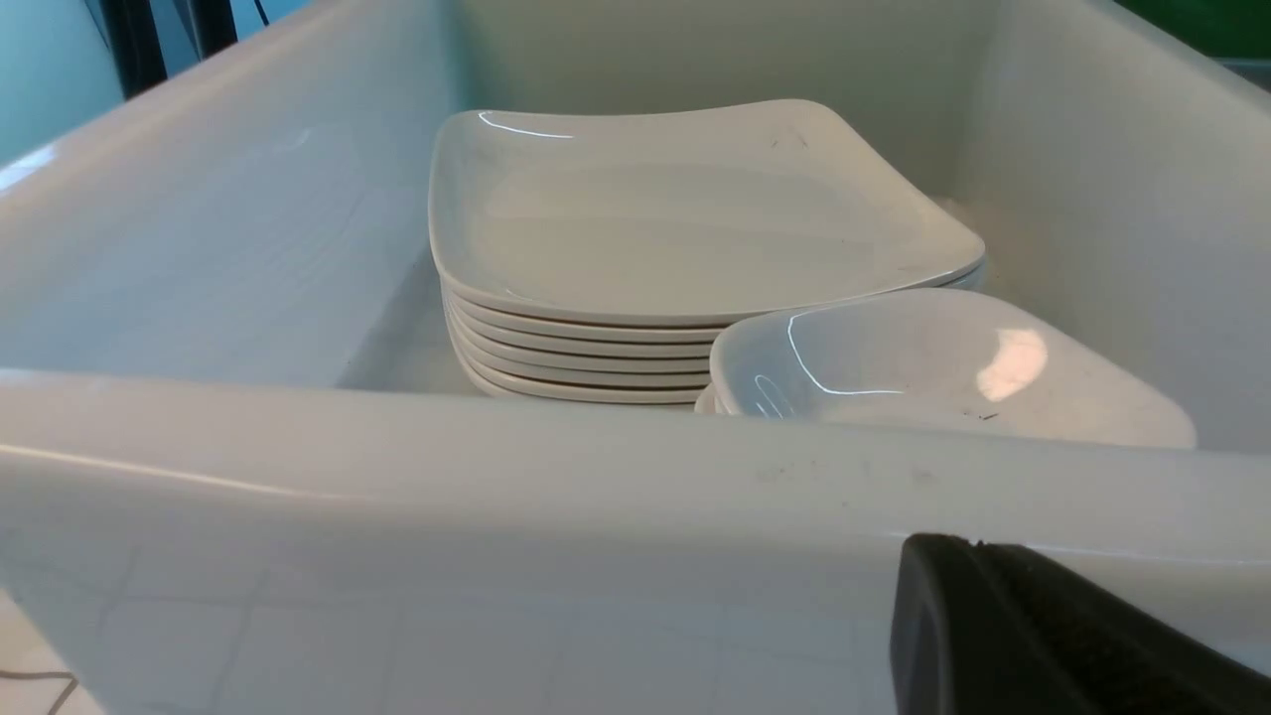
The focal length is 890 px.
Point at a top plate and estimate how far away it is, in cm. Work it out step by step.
Location: (708, 216)
Endpoints: (430, 224), (937, 206)
Size in the image = √((937 − 430)² + (224 − 206)²) = 507 px
Physical size ≈ 24.4 cm
Distance from the camera = focal length × physical size / size in the image = 890 × 24.4 / 507 = 42.8 cm
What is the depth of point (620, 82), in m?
0.585
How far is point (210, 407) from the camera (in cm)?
13.9
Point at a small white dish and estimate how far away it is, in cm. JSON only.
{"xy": [911, 358], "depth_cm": 31.4}
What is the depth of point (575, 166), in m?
0.503
